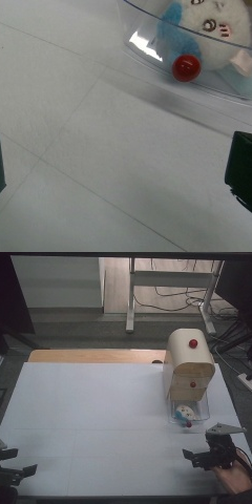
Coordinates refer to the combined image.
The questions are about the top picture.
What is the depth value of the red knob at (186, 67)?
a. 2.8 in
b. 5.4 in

b.

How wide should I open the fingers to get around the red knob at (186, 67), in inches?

0.6 in

